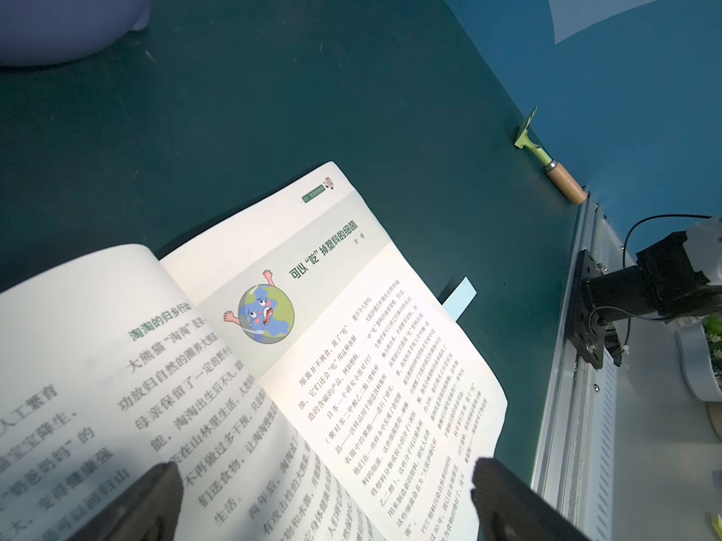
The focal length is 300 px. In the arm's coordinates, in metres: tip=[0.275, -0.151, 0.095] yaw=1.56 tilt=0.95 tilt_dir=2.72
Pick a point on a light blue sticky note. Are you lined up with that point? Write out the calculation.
Light blue sticky note: at (464, 294)
Where the gripper would land if it went straight down: (273, 440)
Error right in the picture ≈ 0.190 m
Error up in the picture ≈ 0.106 m
Picture right, in the arm's axes = (cos(yaw), sin(yaw)) = (cos(1.56), sin(1.56)) = (0.011, 1.000)
Picture up, in the arm's axes = (-sin(yaw), cos(yaw)) = (-1.000, 0.011)
Move = error right × picture right + error up × picture up = 0.190 × (0.011, 1.000) + 0.106 × (-1.000, 0.011) = (-0.104, 0.191) m
New position = tip + move = (0.275, -0.151) + (-0.104, 0.191) = (0.171, 0.040) m
Length of the move = √((-0.104)² + 0.191²) = 0.217 m
Lined up (within 0.02 m)? 0.217 ≥ 0.02, so no
